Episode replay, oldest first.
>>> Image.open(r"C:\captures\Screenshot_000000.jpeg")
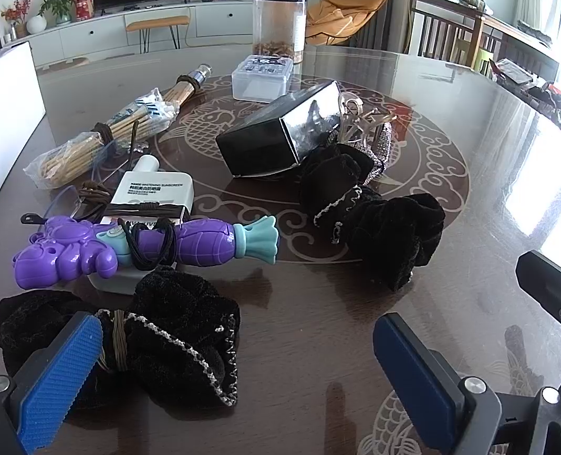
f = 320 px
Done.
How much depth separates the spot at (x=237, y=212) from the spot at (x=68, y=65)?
71.6 inches

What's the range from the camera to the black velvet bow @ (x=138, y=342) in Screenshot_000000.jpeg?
4.1 inches

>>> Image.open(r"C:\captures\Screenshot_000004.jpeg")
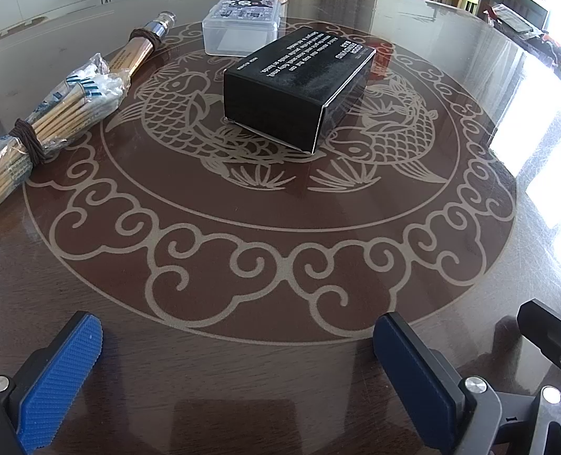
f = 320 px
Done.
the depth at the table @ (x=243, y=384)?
4.1 inches

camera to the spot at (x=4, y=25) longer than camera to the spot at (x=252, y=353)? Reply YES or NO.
YES

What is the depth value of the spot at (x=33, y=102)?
7.5 inches

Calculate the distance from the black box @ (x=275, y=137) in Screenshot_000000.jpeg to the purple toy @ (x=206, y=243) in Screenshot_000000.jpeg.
3.4 inches

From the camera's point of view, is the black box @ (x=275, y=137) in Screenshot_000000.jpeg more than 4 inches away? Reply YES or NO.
YES

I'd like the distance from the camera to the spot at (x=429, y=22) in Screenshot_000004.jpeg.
15.9 inches

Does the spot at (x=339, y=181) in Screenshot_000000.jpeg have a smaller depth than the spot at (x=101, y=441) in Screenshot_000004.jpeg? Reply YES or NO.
NO

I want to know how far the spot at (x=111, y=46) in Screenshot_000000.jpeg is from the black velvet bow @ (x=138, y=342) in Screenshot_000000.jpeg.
116.0 inches

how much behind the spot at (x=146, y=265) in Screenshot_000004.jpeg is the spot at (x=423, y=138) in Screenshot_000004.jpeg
2.9 inches

